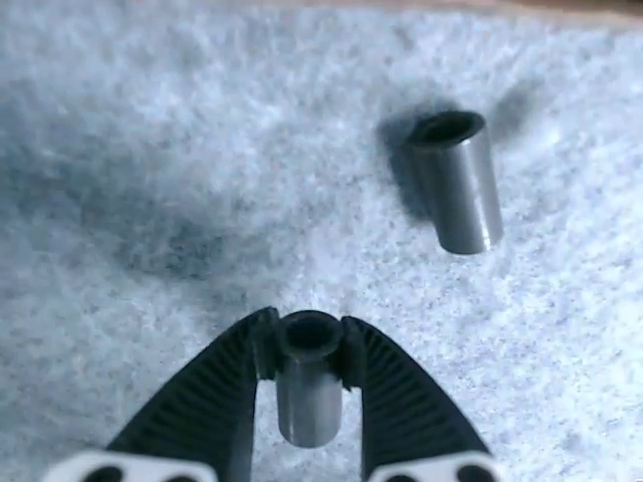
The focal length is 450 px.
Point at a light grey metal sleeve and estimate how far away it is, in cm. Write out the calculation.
Pixel: (308, 335)
Opposite edges: (275, 379), (341, 379)
Size in the image = 341 - 275 = 66 px
Actual size ≈ 1.7 cm
Distance = focal length · actual size / size in the image = 450 · 1.7 / 66 = 11.6 cm
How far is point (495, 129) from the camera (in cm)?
11.7
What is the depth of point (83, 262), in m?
0.129
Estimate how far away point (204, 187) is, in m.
0.119
